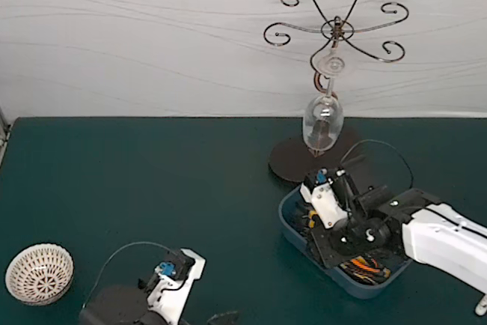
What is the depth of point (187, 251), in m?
0.697
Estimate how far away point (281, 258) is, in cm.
103.9
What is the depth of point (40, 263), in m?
0.982
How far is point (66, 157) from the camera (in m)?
1.194
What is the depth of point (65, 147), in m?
1.204
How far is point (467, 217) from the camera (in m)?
0.625
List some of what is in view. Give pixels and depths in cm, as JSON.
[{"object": "white perforated bowl", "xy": [37, 274], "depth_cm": 97.4}, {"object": "black metal glass stand", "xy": [292, 163], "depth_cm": 115.2}, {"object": "clear wine glass", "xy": [323, 119], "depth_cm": 96.4}]
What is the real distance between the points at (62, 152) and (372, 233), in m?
0.765
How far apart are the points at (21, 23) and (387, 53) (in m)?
0.699
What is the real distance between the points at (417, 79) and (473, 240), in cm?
70.0
